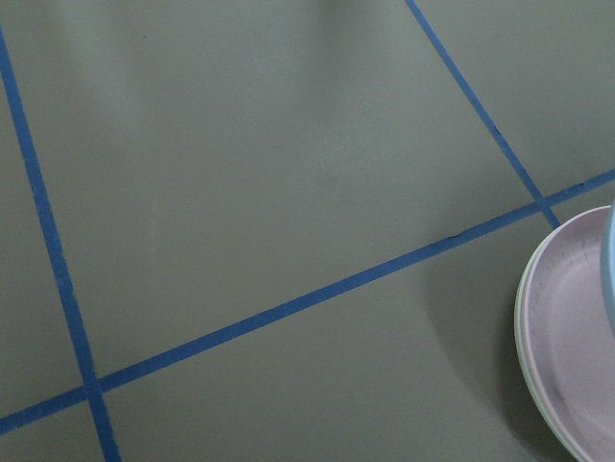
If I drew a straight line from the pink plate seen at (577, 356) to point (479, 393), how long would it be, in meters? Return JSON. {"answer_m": 0.089}
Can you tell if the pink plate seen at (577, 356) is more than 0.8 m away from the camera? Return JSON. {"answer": false}
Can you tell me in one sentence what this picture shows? A grey surface is crossed by blue lines, with a pale pinkish round dish partly in view at the right and something light blue over it at the edge.
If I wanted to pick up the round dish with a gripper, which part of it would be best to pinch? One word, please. Rim
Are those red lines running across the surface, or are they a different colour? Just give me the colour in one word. Blue
